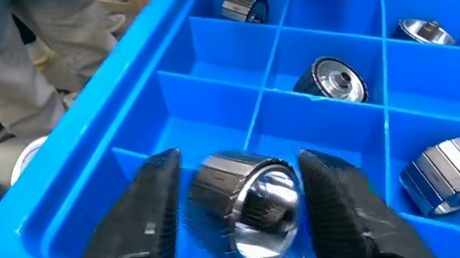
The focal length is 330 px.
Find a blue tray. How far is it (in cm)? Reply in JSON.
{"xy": [195, 81], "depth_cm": 15.3}
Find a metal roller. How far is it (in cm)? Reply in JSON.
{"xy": [439, 180], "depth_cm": 12.7}
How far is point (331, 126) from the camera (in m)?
0.152
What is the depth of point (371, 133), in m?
0.148
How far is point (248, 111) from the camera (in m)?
0.160
